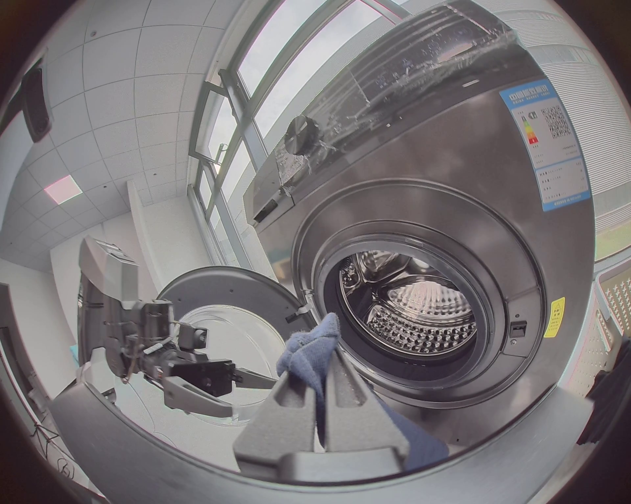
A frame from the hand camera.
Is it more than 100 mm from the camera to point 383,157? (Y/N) Y
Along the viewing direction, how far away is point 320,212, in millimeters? 265 mm
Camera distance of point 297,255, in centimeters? 35.8 cm
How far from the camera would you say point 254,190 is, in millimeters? 373 mm
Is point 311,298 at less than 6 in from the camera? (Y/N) N
